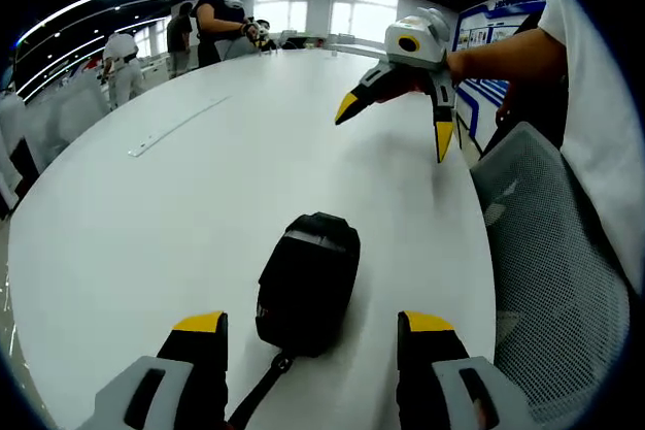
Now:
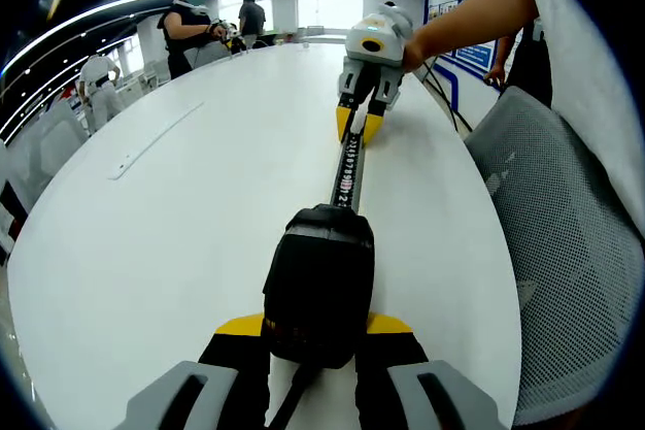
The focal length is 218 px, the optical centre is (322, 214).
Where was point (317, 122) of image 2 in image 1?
[333, 133]
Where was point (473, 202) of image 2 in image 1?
[466, 229]
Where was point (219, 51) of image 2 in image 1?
[250, 46]
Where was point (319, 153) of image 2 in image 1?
[330, 163]
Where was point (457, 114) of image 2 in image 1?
[474, 141]
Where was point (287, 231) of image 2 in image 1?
[286, 233]
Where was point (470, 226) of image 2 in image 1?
[459, 251]
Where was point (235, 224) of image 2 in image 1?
[243, 217]
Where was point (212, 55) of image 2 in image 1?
[242, 49]
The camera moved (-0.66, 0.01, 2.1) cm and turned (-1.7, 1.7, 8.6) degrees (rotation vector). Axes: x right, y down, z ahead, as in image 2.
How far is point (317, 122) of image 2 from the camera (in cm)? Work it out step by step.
Same point in image 1: (333, 133)
Lens distortion: too large to triangulate
Estimated depth ≈ 34.3 cm
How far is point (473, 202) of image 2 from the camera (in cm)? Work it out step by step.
Same point in image 1: (466, 229)
Lens distortion: too large to triangulate
Estimated depth ≈ 22.9 cm
